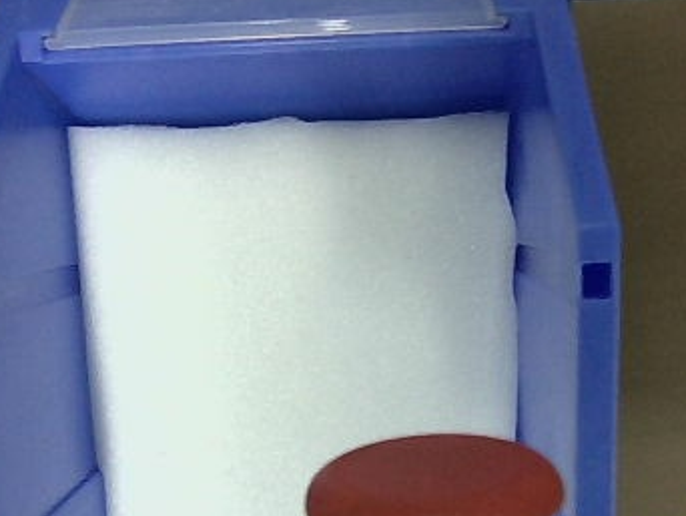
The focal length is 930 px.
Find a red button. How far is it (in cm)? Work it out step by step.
Pixel: (434, 502)
Edges: (307, 504), (562, 504)
Apparent span = 562 - 307 = 255 px
Actual span ~ 4.0 cm
Depth = focal length * actual span / apparent span = 930 * 4.0 / 255 = 14.6 cm
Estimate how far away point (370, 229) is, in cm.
36.2
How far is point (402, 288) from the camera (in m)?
0.366
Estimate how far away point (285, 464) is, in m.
0.378
